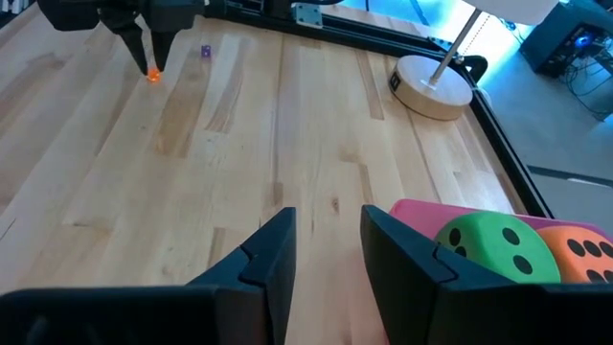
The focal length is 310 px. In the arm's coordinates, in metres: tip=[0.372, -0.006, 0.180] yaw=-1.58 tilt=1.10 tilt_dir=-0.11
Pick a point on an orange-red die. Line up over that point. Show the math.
Orange-red die: pixel (581, 249)
Spot straight below the gripper: below the image
Gap right in the image: about 0.269 m
Gap up in the image: about 0.076 m
Image right, in the arm's axes = (cos(yaw), sin(yaw)) = (cos(-1.58), sin(-1.58)) = (-0.009, -1.000)
Image up, in the arm's axes = (-sin(yaw), cos(yaw)) = (1.000, -0.009)
Move = gap right * image right + gap up * image up = 0.269 * (-0.009, -1.000) + 0.076 * (1.000, -0.009) = (0.074, -0.270) m
New position = tip + move = (0.372, -0.006) + (0.074, -0.270) = (0.446, -0.276) m
Distance to move = sqrt(0.074^2 + (-0.270)^2) = 0.280 m
Lined up to begin with (within 0.02 m)? 0.280 >= 0.02, so no
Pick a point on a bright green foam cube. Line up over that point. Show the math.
Bright green foam cube: pixel (490, 238)
Spot straight below the gripper: below the image
Gap right in the image: about 0.174 m
Gap up in the image: about 0.077 m
Image right, in the arm's axes = (cos(yaw), sin(yaw)) = (cos(-1.58), sin(-1.58)) = (-0.009, -1.000)
Image up, in the arm's axes = (-sin(yaw), cos(yaw)) = (1.000, -0.009)
Move = gap right * image right + gap up * image up = 0.174 * (-0.009, -1.000) + 0.077 * (1.000, -0.009) = (0.075, -0.175) m
New position = tip + move = (0.372, -0.006) + (0.075, -0.175) = (0.447, -0.181) m
Distance to move = sqrt(0.075^2 + (-0.175)^2) = 0.190 m
Lined up to begin with (within 0.02 m)? 0.190 >= 0.02, so no
